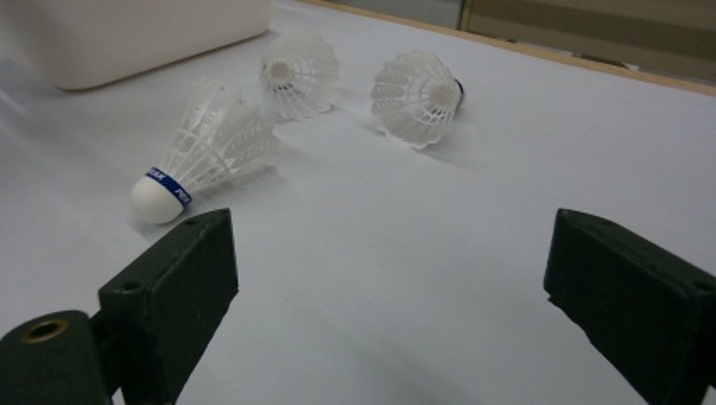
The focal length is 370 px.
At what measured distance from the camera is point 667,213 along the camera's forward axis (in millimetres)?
204

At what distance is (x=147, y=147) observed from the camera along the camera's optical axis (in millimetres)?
250

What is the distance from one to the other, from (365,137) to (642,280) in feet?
0.690

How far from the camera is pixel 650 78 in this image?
1.191 ft

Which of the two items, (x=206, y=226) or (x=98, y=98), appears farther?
(x=98, y=98)

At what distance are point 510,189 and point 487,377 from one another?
0.392 ft

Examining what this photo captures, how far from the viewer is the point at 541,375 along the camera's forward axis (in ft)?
0.445

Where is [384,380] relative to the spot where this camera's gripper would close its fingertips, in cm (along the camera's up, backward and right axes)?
(-5.9, -2.2, 0.1)

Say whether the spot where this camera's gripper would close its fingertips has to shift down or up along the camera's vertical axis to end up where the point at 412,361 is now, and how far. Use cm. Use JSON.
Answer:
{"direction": "down", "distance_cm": 5.4}

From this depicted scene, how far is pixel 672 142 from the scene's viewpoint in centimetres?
26.1

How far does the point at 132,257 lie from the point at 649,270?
0.647 feet

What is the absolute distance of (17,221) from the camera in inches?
7.67

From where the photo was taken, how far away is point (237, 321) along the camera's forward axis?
0.499 feet

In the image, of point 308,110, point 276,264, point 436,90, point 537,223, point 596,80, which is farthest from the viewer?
point 596,80

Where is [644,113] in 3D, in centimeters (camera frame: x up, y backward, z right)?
(7.1, -29.4, 23.2)

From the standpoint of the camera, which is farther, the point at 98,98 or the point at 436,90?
the point at 98,98

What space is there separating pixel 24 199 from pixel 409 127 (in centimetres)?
23.8

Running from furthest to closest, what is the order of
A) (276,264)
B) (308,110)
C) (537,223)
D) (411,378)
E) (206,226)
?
(308,110), (537,223), (276,264), (411,378), (206,226)

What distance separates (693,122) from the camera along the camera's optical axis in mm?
283

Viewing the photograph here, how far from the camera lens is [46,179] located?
0.222m

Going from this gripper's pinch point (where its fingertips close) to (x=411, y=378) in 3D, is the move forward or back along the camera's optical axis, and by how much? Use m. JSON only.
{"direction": "forward", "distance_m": 0.022}

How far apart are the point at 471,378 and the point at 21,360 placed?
0.425ft

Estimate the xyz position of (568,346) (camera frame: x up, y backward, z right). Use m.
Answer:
(-0.057, -0.144, 0.084)

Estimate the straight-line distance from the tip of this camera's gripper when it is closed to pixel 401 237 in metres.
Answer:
0.079

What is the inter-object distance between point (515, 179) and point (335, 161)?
0.375 ft

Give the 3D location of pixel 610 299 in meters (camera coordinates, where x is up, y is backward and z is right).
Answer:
(-0.020, -0.076, 0.053)

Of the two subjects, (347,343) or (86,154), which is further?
(86,154)
